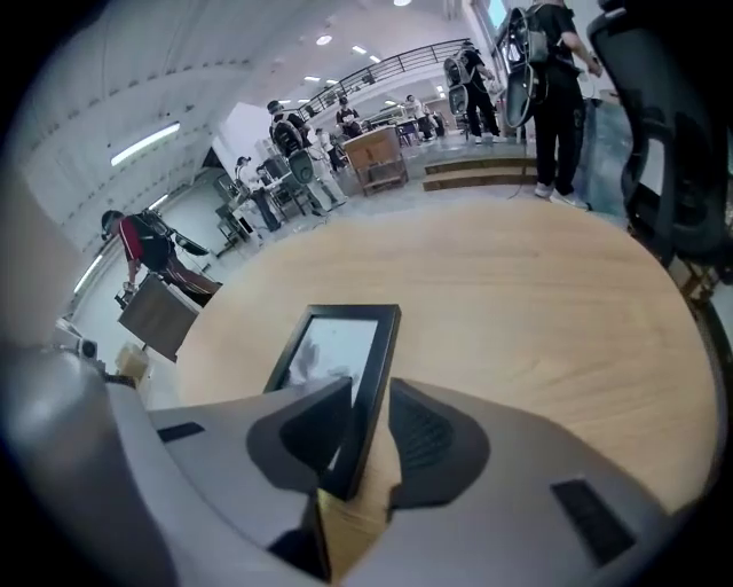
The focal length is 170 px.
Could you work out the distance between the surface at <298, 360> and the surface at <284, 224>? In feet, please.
roughly 12.1 feet
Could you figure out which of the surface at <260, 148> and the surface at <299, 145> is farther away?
the surface at <260, 148>
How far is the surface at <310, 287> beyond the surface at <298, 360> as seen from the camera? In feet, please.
roughly 0.3 feet
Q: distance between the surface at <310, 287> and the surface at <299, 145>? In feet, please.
roughly 8.2 feet
